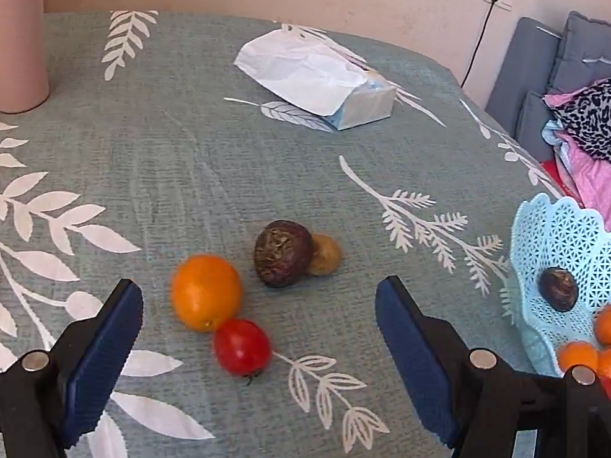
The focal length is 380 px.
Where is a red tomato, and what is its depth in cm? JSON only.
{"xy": [243, 351], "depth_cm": 16.9}
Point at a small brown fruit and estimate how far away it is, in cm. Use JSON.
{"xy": [326, 258], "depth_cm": 22.7}
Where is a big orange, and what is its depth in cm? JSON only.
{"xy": [206, 294], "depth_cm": 18.3}
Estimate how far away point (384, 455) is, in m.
0.15
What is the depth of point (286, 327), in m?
0.21
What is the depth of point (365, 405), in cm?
17.4
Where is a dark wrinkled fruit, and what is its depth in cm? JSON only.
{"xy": [285, 247], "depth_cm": 21.4}
